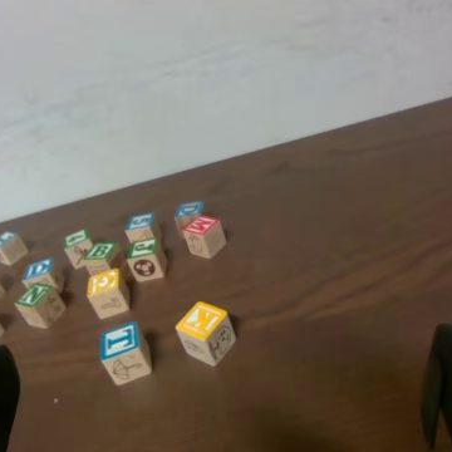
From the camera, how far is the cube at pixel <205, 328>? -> Approx. 29.4 cm
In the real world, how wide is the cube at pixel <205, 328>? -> Approx. 4.1 cm
